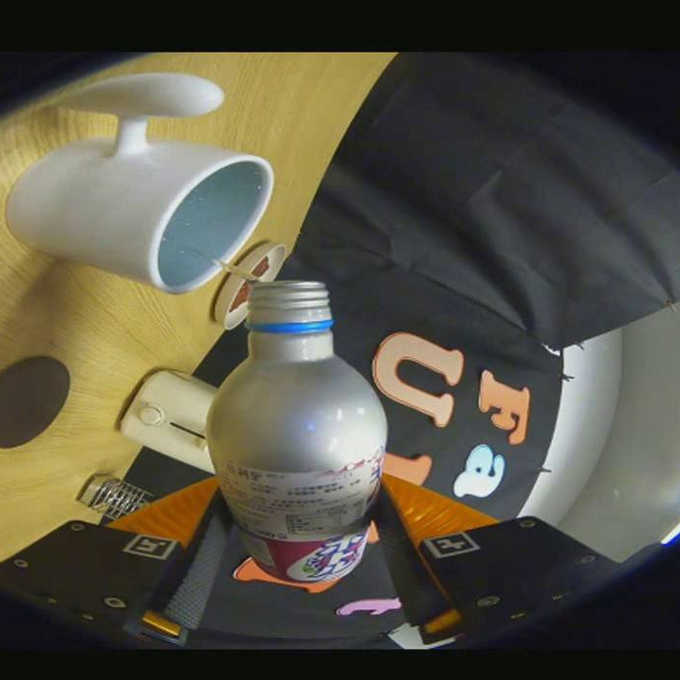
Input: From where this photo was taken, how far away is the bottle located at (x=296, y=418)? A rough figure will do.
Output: 0.09 m
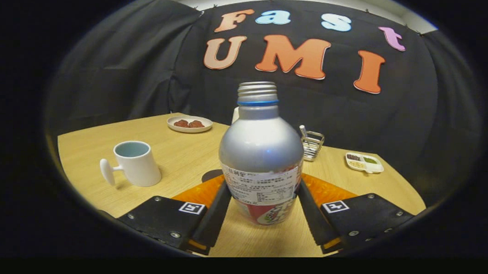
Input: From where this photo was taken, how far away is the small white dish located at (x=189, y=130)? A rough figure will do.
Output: 0.55 m
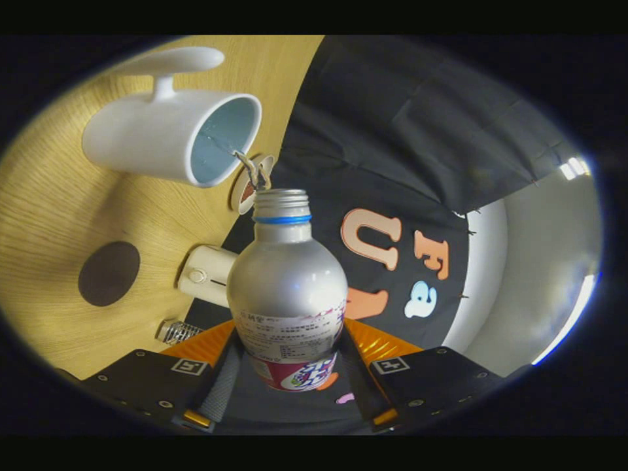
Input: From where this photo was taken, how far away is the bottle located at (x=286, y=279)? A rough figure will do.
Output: 0.09 m
